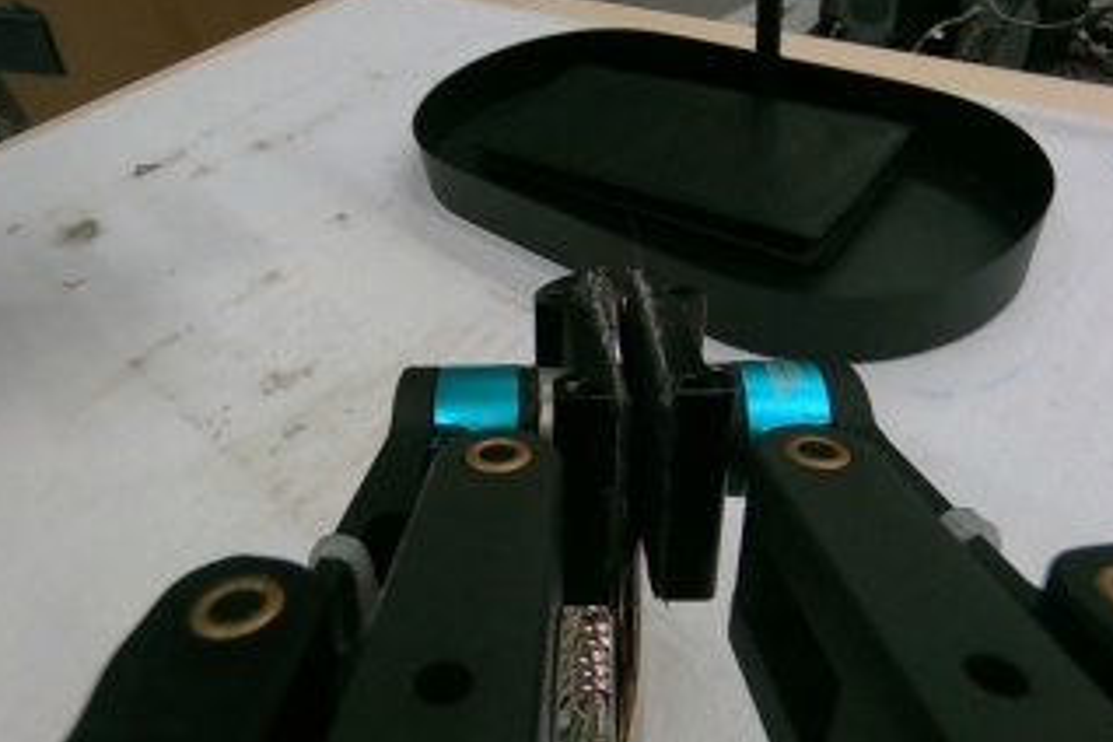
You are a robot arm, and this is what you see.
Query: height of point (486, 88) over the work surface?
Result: 1.6cm.
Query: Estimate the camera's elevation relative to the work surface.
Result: 19.1cm.
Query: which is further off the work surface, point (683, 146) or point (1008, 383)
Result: Point (683, 146).
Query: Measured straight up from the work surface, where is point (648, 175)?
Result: 2.0cm.
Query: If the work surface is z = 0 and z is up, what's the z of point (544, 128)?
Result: 2.1cm.
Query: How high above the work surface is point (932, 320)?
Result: 1.6cm.
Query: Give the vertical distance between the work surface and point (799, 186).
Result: 2.0cm.
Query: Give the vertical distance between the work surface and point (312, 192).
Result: 0.0cm.
